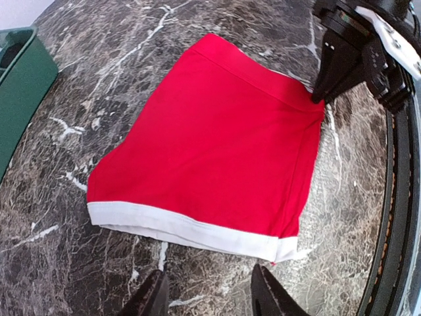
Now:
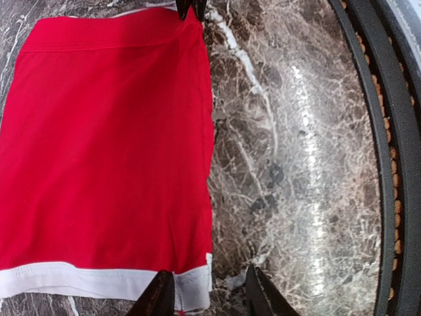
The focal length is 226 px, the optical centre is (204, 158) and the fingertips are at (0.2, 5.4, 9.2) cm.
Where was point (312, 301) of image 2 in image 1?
[331, 282]
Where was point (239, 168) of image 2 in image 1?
[319, 194]
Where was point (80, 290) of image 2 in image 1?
[183, 238]
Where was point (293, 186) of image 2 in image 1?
[340, 213]
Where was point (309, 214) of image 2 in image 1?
[344, 230]
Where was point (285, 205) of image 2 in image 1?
[334, 221]
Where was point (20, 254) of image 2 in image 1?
[147, 197]
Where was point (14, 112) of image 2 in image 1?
[174, 89]
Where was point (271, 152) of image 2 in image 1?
[335, 192]
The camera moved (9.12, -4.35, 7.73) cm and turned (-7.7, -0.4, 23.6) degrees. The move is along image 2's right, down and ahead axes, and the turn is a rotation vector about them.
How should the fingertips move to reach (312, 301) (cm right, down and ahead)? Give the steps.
Same point in image 1: (331, 282)
Lens distortion: too large to triangulate
Depth ≈ 9.7 cm
Right of the camera ≈ 5.9 cm
Down from the camera ≈ 7.8 cm
From the fingertips = (right, down, depth) - fingertips = (5.9, 7.8, 9.7) - (0.2, 5.4, 9.2) = (5.7, 2.4, 0.5) cm
Is that point where the fingertips would close? no
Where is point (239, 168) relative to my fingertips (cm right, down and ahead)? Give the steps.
Same point in image 1: (319, 194)
Lens distortion: too large to triangulate
Depth ≈ 11.6 cm
Right of the camera = (x - centre x) × depth / focal length = (239 - 204) × 11.6 / 226 = 1.8 cm
Down from the camera = (y - centre y) × depth / focal length = (168 - 158) × 11.6 / 226 = 0.5 cm
From the fingertips = (right, down, depth) - fingertips = (1.8, 0.5, 11.6) - (0.2, 5.4, 9.2) = (1.6, -4.9, 2.4) cm
Is that point where the fingertips would close? no
